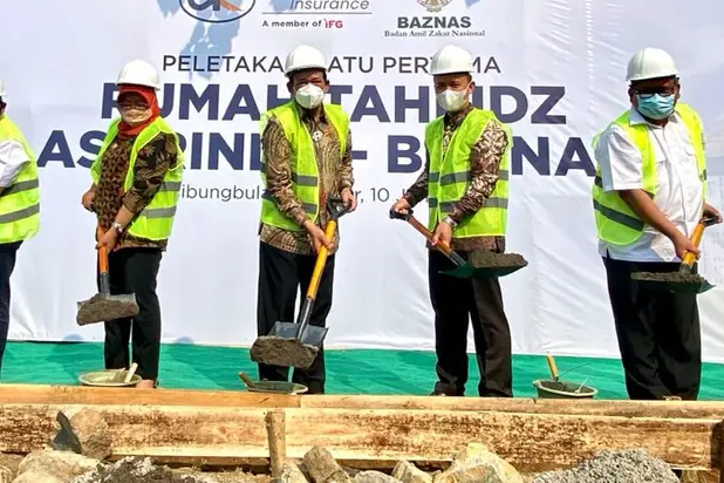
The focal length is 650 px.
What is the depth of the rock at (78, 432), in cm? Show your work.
Endpoints: (51, 441), (112, 441)
Real span: about 17.3 cm
Apparent span = 112 - 51 = 61 px
Distance from the camera = focal length * real span / apparent span = 650 * 17.3 / 61 = 184.3 cm
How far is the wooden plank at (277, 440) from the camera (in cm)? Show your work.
Endpoints: (273, 409), (278, 478)
Real span: about 19.7 cm
Apparent span = sqrt((278 - 273)^2 + (478 - 409)^2) = 69 px
Distance from the camera = focal length * real span / apparent span = 650 * 19.7 / 69 = 185.6 cm
